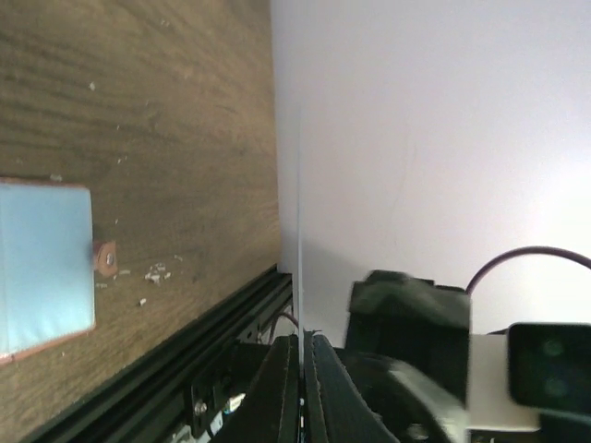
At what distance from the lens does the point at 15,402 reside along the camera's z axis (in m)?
0.21

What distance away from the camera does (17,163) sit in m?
0.21

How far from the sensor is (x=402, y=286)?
0.493 ft

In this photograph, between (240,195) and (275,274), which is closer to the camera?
(240,195)

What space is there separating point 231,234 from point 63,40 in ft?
0.98

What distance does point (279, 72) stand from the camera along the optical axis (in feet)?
2.38

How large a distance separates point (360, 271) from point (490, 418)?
539 millimetres

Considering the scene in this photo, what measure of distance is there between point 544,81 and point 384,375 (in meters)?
0.69

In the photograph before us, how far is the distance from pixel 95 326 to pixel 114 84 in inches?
7.54

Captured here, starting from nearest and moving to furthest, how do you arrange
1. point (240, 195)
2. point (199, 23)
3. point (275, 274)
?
point (199, 23), point (240, 195), point (275, 274)

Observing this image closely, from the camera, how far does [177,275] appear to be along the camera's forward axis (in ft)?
1.23

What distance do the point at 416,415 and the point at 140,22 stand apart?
367 millimetres

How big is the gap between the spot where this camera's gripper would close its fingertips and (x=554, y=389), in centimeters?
14.4

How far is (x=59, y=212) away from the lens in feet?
0.73

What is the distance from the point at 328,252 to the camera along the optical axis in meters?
0.74

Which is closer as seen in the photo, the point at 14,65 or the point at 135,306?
the point at 14,65

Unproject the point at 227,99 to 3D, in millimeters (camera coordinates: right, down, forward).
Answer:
(-97, -170, 490)

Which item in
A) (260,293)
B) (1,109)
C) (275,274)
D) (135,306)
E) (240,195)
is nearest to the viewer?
(1,109)

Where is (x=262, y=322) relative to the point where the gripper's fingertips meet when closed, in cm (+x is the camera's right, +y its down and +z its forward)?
(-5.9, 12.3, 48.6)

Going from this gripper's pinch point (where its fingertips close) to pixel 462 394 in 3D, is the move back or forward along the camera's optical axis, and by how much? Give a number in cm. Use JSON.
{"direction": "forward", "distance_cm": 8.1}

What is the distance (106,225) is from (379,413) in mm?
237

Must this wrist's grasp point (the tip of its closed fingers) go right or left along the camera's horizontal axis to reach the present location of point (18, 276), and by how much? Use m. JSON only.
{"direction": "left", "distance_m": 0.160}

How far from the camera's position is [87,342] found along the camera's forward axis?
26.3 cm

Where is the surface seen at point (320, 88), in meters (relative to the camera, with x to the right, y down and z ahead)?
(0.042, -0.268, 0.708)

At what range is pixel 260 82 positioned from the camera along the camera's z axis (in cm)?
61.3

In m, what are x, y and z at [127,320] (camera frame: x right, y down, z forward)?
(-0.145, 0.081, 0.304)

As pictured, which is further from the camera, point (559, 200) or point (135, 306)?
point (559, 200)
